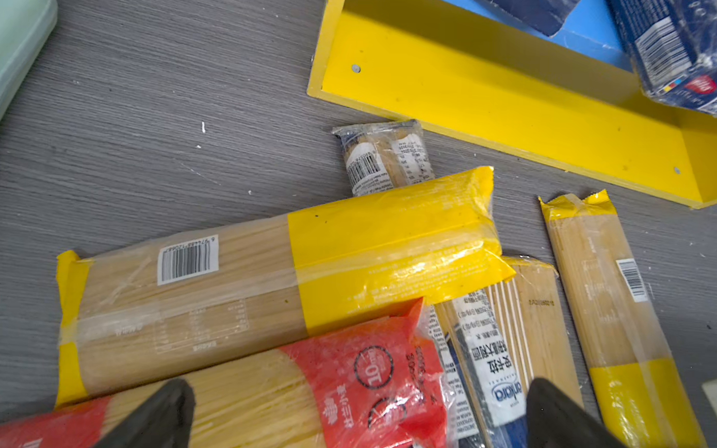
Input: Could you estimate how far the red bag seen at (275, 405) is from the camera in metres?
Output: 0.185 meters
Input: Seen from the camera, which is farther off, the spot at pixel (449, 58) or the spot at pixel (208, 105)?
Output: The spot at pixel (449, 58)
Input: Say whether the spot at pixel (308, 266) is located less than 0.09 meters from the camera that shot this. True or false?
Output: False
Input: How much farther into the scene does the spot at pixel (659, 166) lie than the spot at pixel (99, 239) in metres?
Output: 0.185 meters
